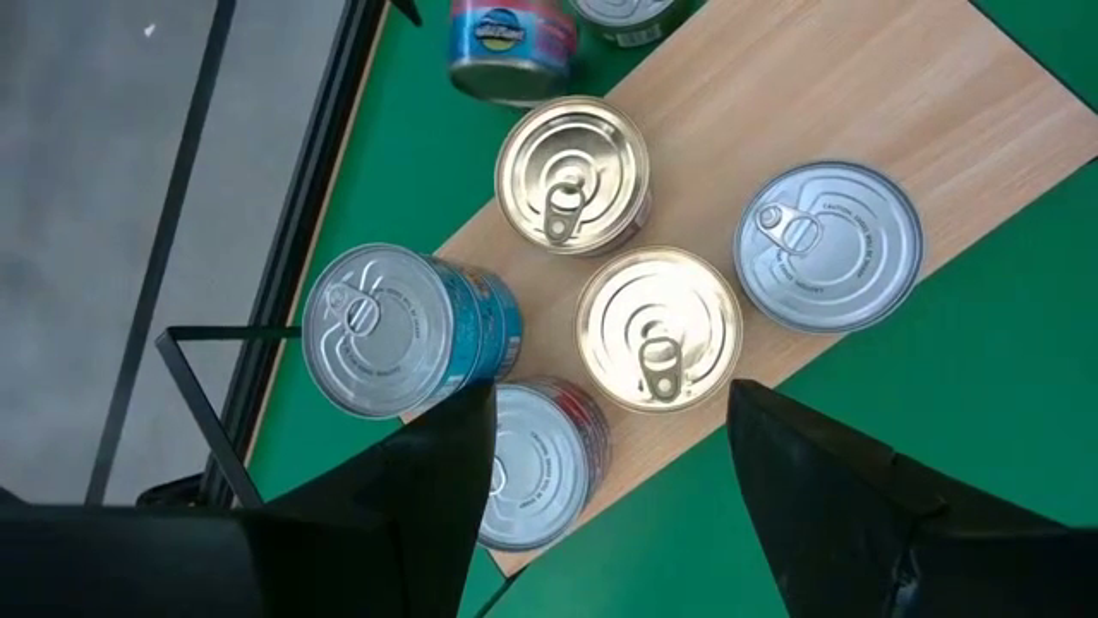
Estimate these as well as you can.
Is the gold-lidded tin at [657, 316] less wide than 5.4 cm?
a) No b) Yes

a) No

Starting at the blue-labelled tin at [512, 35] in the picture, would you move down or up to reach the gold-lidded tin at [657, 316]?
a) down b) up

a) down

